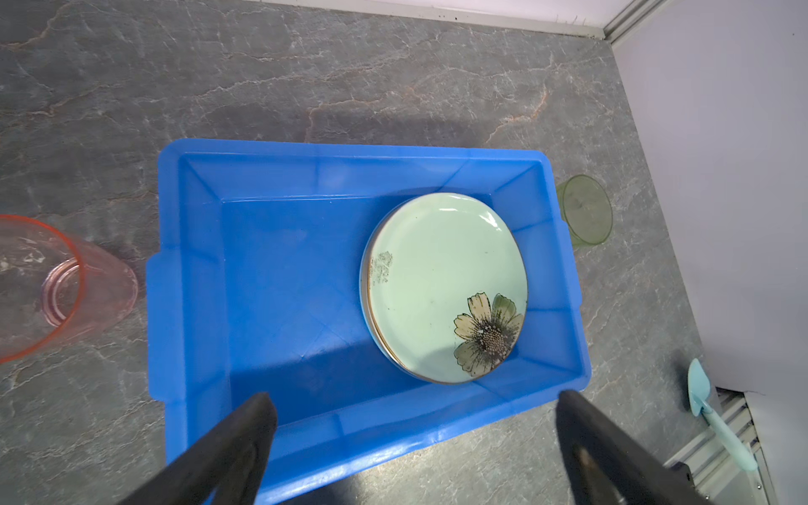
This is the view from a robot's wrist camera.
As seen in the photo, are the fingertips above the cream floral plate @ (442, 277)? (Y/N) N.
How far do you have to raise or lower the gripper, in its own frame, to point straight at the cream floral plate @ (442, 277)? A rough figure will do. You'd move 9 centimetres down.
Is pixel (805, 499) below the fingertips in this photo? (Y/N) Y.
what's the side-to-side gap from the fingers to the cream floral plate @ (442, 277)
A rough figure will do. Estimate: 4 centimetres right.
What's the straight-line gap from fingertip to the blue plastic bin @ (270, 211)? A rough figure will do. Around 27 centimetres, I'd say.
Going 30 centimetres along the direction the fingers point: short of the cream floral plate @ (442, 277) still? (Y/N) N
